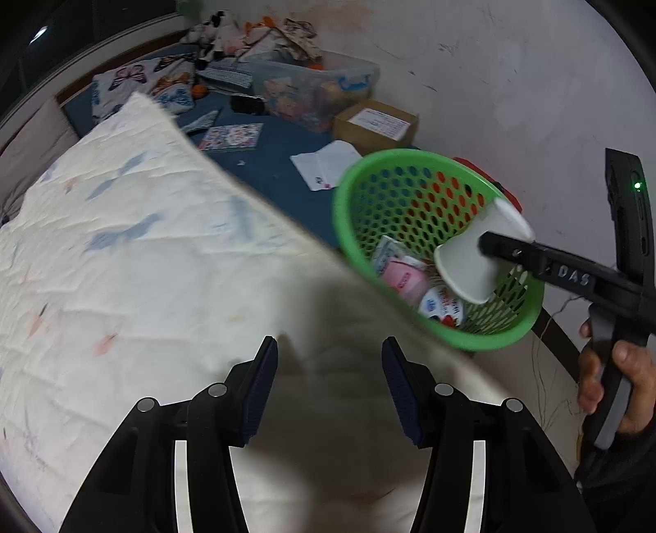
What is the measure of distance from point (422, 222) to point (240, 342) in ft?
1.19

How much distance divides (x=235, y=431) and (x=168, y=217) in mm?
174

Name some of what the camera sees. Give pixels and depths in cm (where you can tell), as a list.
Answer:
- clear storage bin [312,88]
- green basket [349,230]: 22.0 cm
- white quilted bed [123,254]: 15.0 cm

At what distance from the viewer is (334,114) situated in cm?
71.3

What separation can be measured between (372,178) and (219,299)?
240mm

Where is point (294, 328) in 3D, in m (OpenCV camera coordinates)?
(-0.018, 0.028, 0.140)

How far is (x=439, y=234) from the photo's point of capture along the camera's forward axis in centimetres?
39.9

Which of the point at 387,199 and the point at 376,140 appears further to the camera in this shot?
the point at 376,140

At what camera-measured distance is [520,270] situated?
0.26 m

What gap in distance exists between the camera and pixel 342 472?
0.10m

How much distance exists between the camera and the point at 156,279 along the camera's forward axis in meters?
0.14

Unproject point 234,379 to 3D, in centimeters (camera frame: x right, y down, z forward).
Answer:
(-3.4, 3.7, 8.3)

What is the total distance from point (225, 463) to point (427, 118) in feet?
3.20

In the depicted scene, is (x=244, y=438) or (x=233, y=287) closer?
(x=244, y=438)

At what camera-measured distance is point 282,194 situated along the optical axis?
0.61 m

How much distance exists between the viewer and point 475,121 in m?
0.59

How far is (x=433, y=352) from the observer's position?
5.55 inches

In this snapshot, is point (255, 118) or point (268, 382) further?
point (255, 118)
